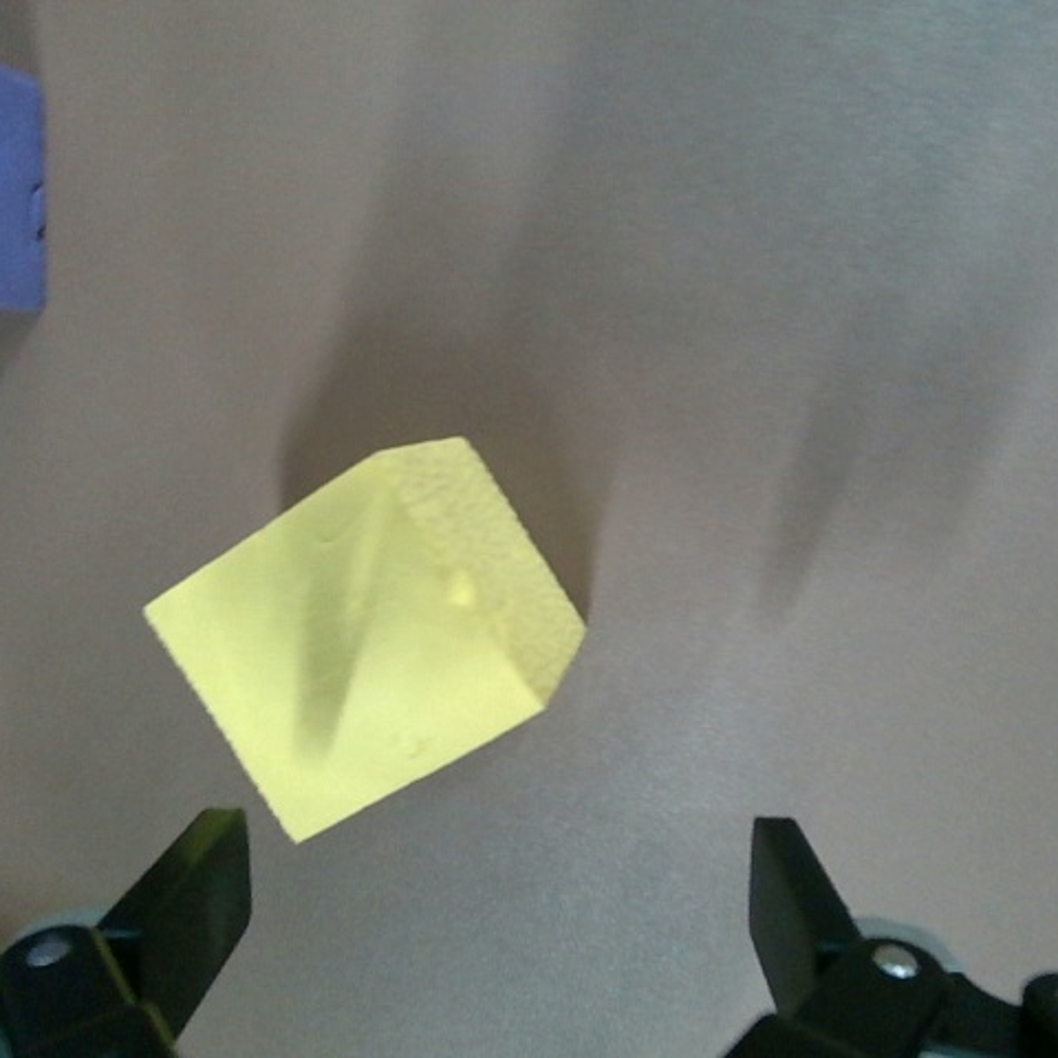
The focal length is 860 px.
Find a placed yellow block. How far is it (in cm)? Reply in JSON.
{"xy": [389, 627], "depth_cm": 16.7}
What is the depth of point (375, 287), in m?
0.215
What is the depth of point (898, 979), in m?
0.101
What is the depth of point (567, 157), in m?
0.202
